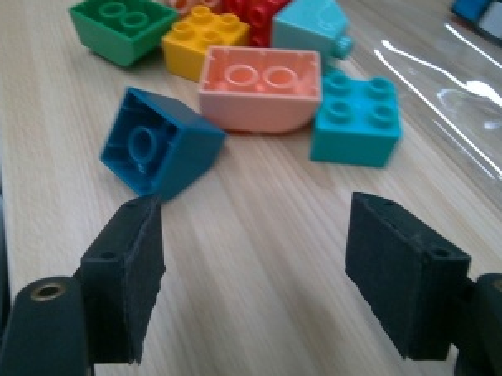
Input: Is the blue square brick seen at x=163, y=148 closer to the image's right edge than to its left edge?
Output: no
Input: If you rotated the image a full 360 degrees, which side of the blue square brick seen at x=163, y=148 would the teal brick seen at x=358, y=123 be on, left or right?
Output: right
